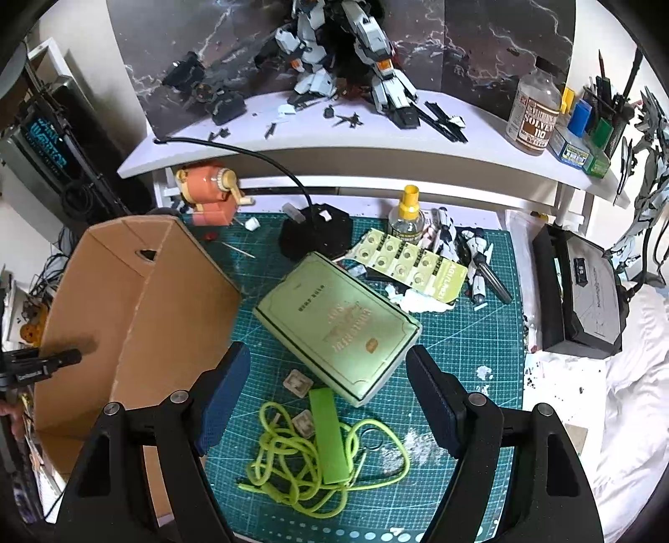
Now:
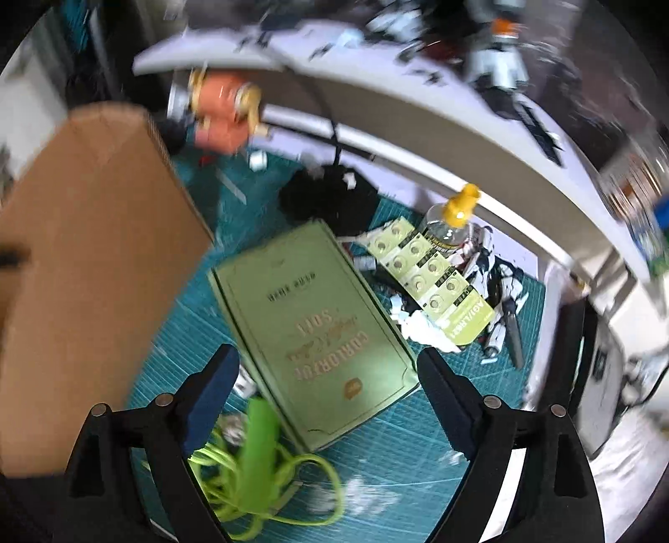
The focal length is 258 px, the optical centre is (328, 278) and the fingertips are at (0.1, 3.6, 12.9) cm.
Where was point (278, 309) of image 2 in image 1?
[308, 314]
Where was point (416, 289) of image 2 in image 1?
[401, 275]
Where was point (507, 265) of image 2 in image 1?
[467, 230]
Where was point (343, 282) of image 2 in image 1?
[343, 284]
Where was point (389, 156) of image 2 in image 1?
[348, 184]
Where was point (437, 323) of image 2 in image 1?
[425, 292]
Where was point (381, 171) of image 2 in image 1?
[347, 199]
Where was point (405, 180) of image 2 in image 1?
[367, 198]
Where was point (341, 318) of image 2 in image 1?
[349, 305]
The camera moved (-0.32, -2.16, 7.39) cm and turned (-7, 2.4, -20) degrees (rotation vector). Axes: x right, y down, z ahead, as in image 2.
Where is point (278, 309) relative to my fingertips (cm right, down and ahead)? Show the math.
Match in image 1: (308, 314)
Lens distortion: small
Without the rotation = (308, 314) rotated by (7, -2.4, 20) degrees = (292, 272)
Shift in y = 272 − 309 = -37 px
Pixels from centre = 272 − 278 = -6 px
Depth = (focal length × move down − pixels from centre × move ahead) ÷ shift = (258 × (-2.16) − (-6) × 7.39) ÷ (-37) = (-557.28 − (-44.34)) ÷ (-37) = -512.94 ÷ (-37) = 13.9 cm
Right of the camera = (x − centre x) × depth ÷ focal length = (278 − 328) × 13.9 ÷ 258 = -2.7 cm
Down from the camera = (y − centre y) × depth ÷ focal length = (309 − 278) × 13.9 ÷ 258 = 1.7 cm
From the fingertips = (right, down, depth) − fingertips = (-2.7, 1.7, 13.9) − (0.1, 3.6, 12.9) = (-2.8, -1.9, 1.0) cm
If I closed now, would that point be between the fingertips? maybe
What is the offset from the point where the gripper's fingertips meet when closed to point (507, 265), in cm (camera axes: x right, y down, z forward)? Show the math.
Match in image 1: (467, 230)
Lens distortion: too large to triangulate
Depth ≈ 23.0 cm
Right of the camera ≈ 19.4 cm
Down from the camera ≈ -1.4 cm
From the fingertips = (right, down, depth) − fingertips = (19.4, -1.4, 23.0) − (0.1, 3.6, 12.9) = (19.3, -5.0, 10.1) cm
If I closed now, would that point be between the fingertips? no
